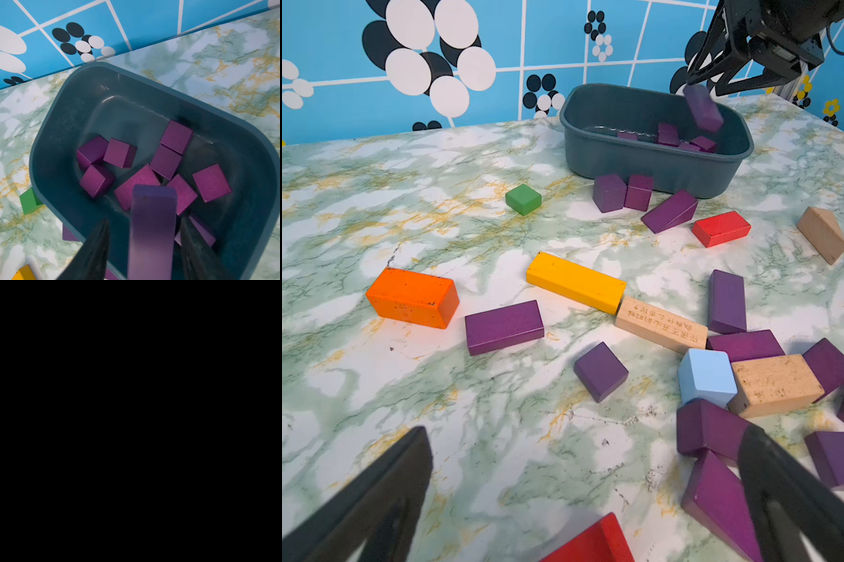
Determine the axial distance between the fingertips and the storage bin at (x=58, y=136).
Answer:
5.1 inches
Give me the side offset to the storage bin at (x=58, y=136), measured from the fingertips.
Answer:
4.6 inches left
